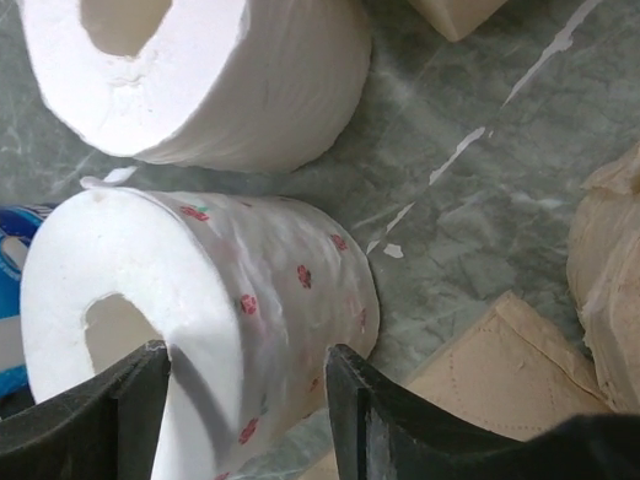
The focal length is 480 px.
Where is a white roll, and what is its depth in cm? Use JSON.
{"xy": [234, 85], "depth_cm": 14.9}
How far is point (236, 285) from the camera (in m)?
0.14
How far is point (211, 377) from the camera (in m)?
0.14
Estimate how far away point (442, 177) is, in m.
0.21
